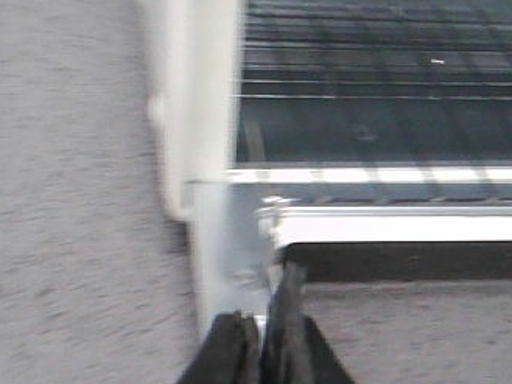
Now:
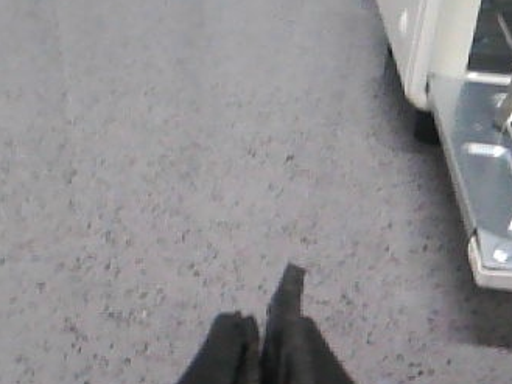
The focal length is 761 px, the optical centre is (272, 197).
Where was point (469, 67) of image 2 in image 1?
[231, 161]
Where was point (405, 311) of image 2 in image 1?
out of view
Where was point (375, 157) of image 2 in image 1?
[138, 271]
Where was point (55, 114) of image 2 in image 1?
out of view
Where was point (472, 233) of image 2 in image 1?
out of view
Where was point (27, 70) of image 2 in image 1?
out of view
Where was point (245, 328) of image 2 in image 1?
on the gripper
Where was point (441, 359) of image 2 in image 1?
out of view
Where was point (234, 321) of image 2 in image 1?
on the gripper
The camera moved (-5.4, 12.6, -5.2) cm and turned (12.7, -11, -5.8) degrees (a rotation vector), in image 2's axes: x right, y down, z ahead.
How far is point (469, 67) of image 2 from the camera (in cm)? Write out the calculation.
Same point in image 1: (231, 161)
Lens distortion: small
Without the rotation = (231, 161) rotated by (-12.7, 11, 5.8) degrees = (374, 335)
Disparity in y = 335 − 67 = 268 px
Pixels from centre = 335 − 197 = 138 px
Depth = (focal length × move down − pixels from centre × move ahead) ÷ disparity = (761 × 12.6 − 138 × (-5.2)) ÷ 268 = (9588.6 − (-717.6)) ÷ 268 = 10306.2 ÷ 268 = 38.5 cm
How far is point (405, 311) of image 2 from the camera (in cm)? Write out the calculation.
Same point in image 1: out of view, so can't triangulate
Estimated depth ≈ 27.2 cm
